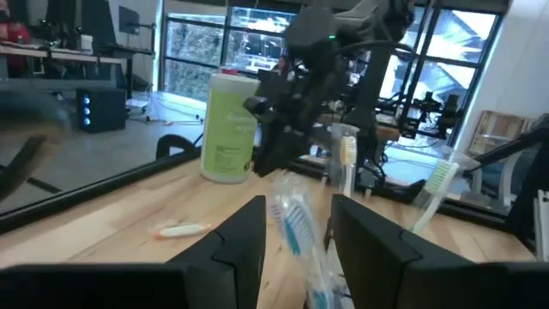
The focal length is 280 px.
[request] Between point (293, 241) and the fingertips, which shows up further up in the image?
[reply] The fingertips.
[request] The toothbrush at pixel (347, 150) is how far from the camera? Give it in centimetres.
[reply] 28.6 cm.
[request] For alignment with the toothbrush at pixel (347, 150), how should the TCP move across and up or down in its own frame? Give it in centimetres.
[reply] Right by 6.3 cm, down by 3.6 cm.
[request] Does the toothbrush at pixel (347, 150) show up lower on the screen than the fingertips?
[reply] No.
